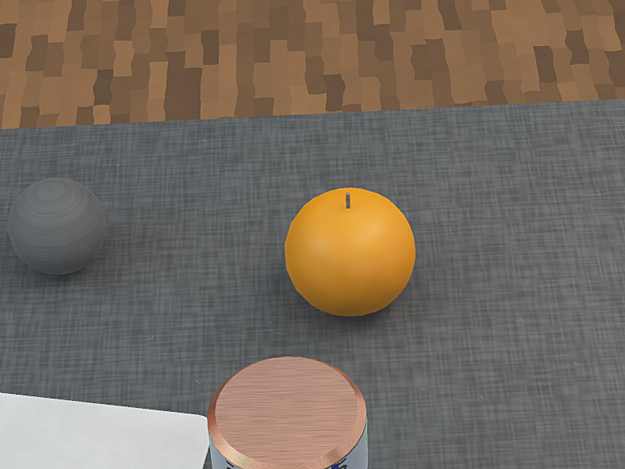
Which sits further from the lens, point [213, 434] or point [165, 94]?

Point [165, 94] is farther.

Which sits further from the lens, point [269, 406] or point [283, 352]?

Point [283, 352] is farther.

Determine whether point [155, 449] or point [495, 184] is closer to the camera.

The closer one is point [155, 449].

